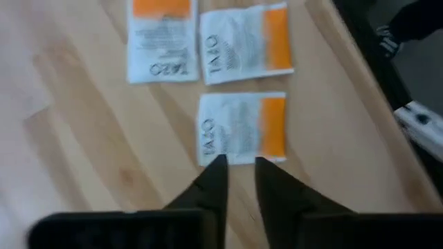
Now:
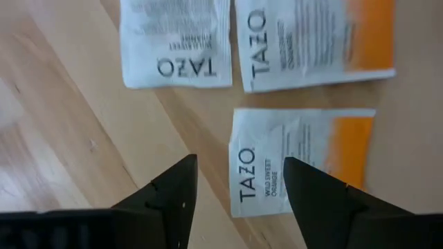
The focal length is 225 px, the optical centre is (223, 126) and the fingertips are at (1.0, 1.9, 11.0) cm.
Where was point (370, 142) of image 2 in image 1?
[285, 113]
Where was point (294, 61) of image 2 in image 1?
[234, 64]
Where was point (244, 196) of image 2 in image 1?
[207, 153]
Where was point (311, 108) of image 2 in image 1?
[246, 92]
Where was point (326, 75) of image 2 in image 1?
[254, 72]
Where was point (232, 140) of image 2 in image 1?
[199, 115]
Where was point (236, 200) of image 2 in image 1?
[201, 156]
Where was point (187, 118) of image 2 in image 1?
[169, 102]
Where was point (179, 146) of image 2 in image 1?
[163, 121]
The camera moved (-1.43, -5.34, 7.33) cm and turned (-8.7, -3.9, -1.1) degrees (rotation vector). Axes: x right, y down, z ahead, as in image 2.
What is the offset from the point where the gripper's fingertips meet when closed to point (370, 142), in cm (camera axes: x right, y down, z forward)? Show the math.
In image 1: (285, 113)
Lens distortion: small
With the camera's turn undone = (285, 113) rotated by (8.7, 3.9, 1.1) degrees = (304, 79)
Disparity in x = 304 - 370 = -66 px
Pixels from centre = 304 - 223 = 81 px
Depth = (focal length * move right - pixels from centre * move ahead) / disparity = (225 * (-1.43) - 81 * 7.33) / (-66) = (-321.75 - 593.73) / (-66) = -915.48 / (-66) = 13.9 cm
Right of the camera = (x - centre x) * depth / focal length = (370 - 223) * 13.9 / 225 = 9.1 cm
Down from the camera = (y - centre y) * depth / focal length = (142 - 126) * 13.9 / 225 = 1.0 cm
Offset = (right, down, depth) - fingertips = (9.1, 1.0, 13.9) - (1.0, 1.9, 11.0) = (8.1, -0.9, 2.9) cm
If I closed now, would that point be between the fingertips? no
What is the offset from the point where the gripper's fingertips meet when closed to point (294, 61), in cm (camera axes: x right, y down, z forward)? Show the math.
In image 1: (234, 64)
Lens distortion: small
With the camera's turn undone = (234, 64) rotated by (8.7, 3.9, 1.1) degrees = (252, 25)
Disparity in x = 252 - 294 = -42 px
Pixels from centre = 252 - 223 = 29 px
Depth = (focal length * move right - pixels from centre * move ahead) / disparity = (225 * (-1.43) - 29 * 7.33) / (-42) = (-321.75 - 212.57) / (-42) = -534.32 / (-42) = 12.7 cm
Right of the camera = (x - centre x) * depth / focal length = (294 - 223) * 12.7 / 225 = 4.0 cm
Down from the camera = (y - centre y) * depth / focal length = (61 - 126) * 12.7 / 225 = -3.7 cm
Offset = (right, down, depth) - fingertips = (4.0, -3.7, 12.7) - (1.0, 1.9, 11.0) = (3.0, -5.6, 1.7) cm
If I closed now, would that point be between the fingertips? no
